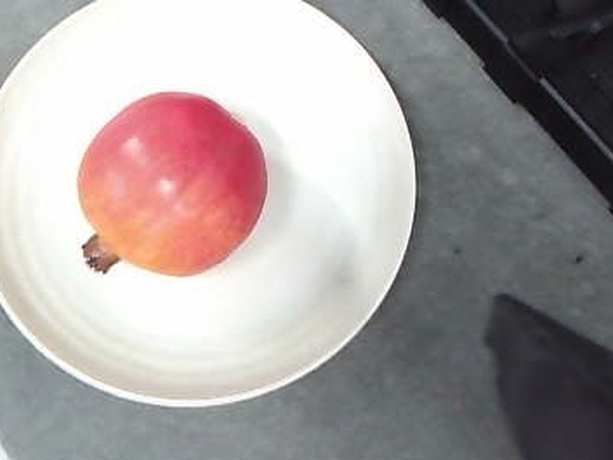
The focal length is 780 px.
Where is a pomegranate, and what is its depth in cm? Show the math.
Position in the image: (174, 181)
Edge pixels: (79, 184), (266, 184)
Size in the image = 266 - 79 = 187 px
Actual size ≈ 7.9 cm
Distance from the camera = focal length · actual size / size in the image = 780 · 7.9 / 187 = 33.0 cm
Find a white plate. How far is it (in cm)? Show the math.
Position in the image: (228, 334)
Edge pixels: (98, 2), (288, 381)
Size in the image = √((288 - 98)² + (381 - 2)²) = 424 px
Actual size ≈ 20.0 cm
Distance from the camera = focal length · actual size / size in the image = 780 · 20.0 / 424 = 36.8 cm
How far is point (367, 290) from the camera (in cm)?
34.1
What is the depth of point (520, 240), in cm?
36.1
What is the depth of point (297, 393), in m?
0.346
